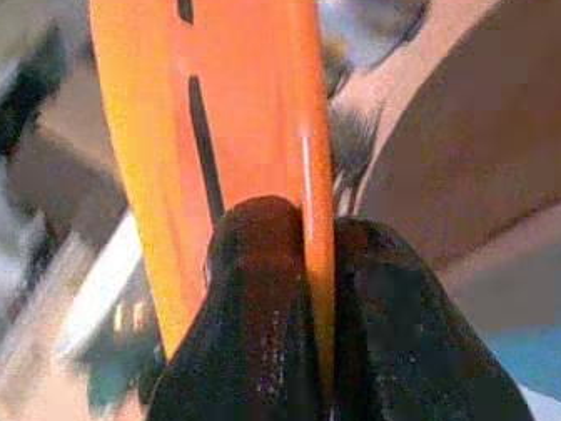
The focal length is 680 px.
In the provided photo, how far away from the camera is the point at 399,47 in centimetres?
41.5

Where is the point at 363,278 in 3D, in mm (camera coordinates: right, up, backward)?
(9, -7, -73)

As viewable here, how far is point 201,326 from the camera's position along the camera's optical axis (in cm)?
6.9

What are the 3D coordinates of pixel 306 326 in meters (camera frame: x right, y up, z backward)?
(0.003, -0.012, -0.068)

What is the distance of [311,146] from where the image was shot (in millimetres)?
79

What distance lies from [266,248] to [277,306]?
1.0cm

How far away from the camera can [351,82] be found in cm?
45.2

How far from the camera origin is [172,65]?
175 millimetres

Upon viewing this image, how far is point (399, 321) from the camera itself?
6.8 cm

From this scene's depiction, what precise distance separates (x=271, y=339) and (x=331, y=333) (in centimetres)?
1.2

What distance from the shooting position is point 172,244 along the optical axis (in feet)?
0.66

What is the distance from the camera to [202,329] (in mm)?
68

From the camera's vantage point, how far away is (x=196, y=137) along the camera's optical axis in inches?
6.59

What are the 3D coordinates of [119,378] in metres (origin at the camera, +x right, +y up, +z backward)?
(-0.102, -0.105, -0.425)
